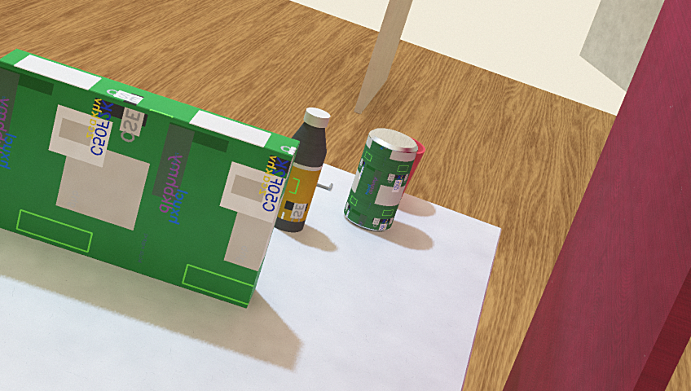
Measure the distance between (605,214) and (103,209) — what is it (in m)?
0.555

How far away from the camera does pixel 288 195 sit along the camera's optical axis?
4.576 ft

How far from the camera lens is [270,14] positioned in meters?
5.692

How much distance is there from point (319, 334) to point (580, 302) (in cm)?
28.4

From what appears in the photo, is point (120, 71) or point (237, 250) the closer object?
point (237, 250)

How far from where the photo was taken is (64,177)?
118.4 centimetres

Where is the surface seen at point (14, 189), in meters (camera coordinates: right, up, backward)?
(-0.345, 0.006, -1.195)

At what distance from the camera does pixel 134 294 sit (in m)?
1.173

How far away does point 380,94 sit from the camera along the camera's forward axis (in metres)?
5.029

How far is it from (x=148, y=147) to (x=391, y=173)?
1.282 ft

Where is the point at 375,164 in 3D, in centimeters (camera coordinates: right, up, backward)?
(3.8, 4.0, -145.3)

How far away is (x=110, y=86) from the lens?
3.839 feet

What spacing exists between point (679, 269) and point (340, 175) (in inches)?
34.04

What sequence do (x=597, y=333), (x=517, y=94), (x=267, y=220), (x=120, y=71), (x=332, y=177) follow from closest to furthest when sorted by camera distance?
(x=597, y=333) → (x=267, y=220) → (x=332, y=177) → (x=120, y=71) → (x=517, y=94)

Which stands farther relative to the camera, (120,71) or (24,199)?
(120,71)

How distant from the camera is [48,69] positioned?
3.814 ft

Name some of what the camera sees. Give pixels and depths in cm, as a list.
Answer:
- bottle (304, 171): 138.1 cm

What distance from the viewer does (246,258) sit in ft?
3.910
